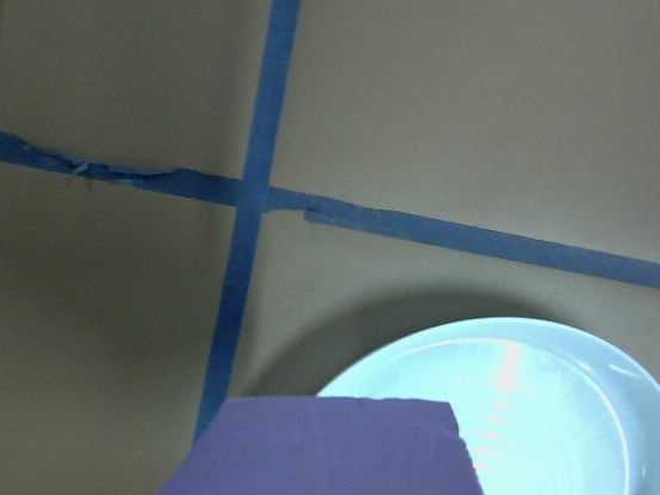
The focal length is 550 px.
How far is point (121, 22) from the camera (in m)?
0.189
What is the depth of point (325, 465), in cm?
12.4
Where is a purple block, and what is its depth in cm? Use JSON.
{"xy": [296, 486], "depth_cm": 11.6}
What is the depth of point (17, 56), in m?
0.189
